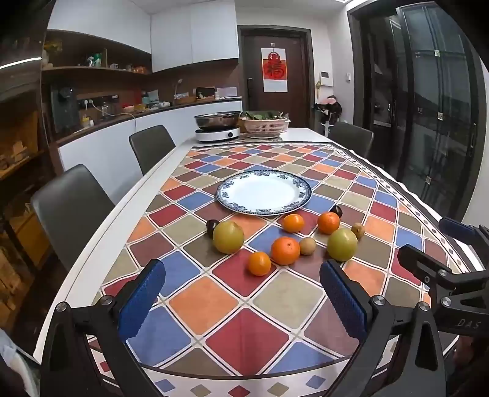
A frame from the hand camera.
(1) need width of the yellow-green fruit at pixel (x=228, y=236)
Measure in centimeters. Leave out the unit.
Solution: 5
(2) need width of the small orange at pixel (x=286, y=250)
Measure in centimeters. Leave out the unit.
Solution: 4
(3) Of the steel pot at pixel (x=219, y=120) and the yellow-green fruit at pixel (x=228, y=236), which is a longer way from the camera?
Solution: steel pot
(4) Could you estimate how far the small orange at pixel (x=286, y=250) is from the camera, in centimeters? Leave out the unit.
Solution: 24
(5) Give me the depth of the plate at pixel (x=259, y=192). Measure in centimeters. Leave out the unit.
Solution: 44
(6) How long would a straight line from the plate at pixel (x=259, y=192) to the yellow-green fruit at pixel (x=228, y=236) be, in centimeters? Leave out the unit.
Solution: 20
